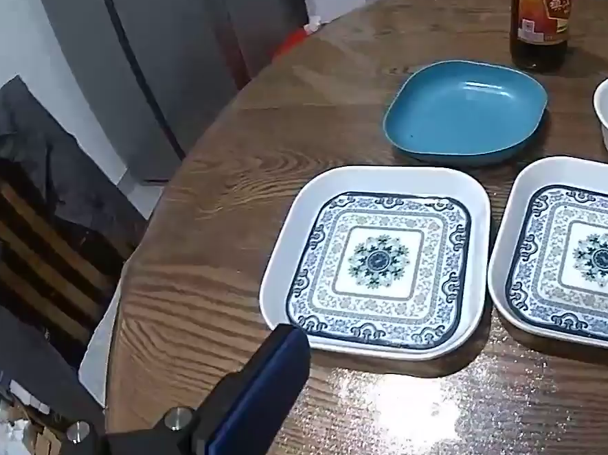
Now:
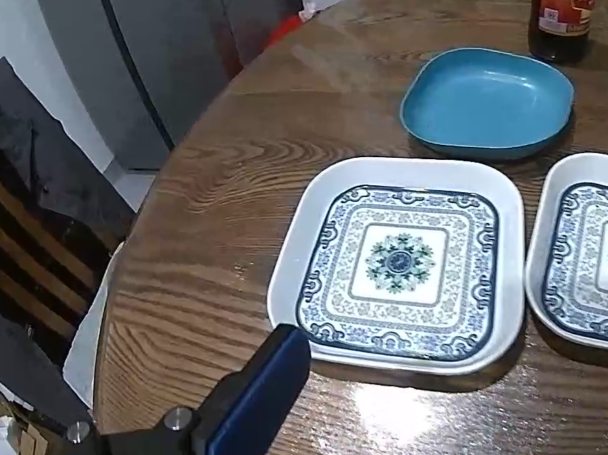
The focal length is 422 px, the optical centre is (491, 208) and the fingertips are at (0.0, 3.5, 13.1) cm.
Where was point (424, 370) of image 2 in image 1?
[395, 356]
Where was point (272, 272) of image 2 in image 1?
[265, 272]
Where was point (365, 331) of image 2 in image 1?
[346, 322]
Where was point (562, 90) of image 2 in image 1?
[537, 97]
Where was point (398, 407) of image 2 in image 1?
[372, 391]
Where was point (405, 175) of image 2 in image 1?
[386, 182]
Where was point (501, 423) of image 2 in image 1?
[465, 408]
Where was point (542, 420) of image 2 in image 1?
[501, 405]
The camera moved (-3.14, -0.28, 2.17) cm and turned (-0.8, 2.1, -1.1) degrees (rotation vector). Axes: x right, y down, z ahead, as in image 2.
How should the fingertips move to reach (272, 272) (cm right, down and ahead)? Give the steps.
Match in image 1: (265, 272)
Lens distortion: too large to triangulate
Depth by eye ≈ 25.0 cm
Right of the camera ≈ -14.5 cm
Down from the camera ≈ 4.3 cm
Offset = (right, down, depth) - fingertips = (-14.5, 4.3, 25.0) - (0.0, 3.5, 13.1) = (-14.5, 0.8, 11.9) cm
Would the fingertips close on that exact spot? no
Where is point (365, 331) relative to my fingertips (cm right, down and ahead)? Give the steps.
Match in image 1: (346, 322)
Lens distortion: too large to triangulate
Depth by eye ≈ 22.8 cm
Right of the camera ≈ -7.2 cm
Down from the camera ≈ 7.1 cm
Offset = (right, down, depth) - fingertips = (-7.2, 7.1, 22.8) - (0.0, 3.5, 13.1) = (-7.2, 3.6, 9.7) cm
Would the fingertips close on that exact spot? no
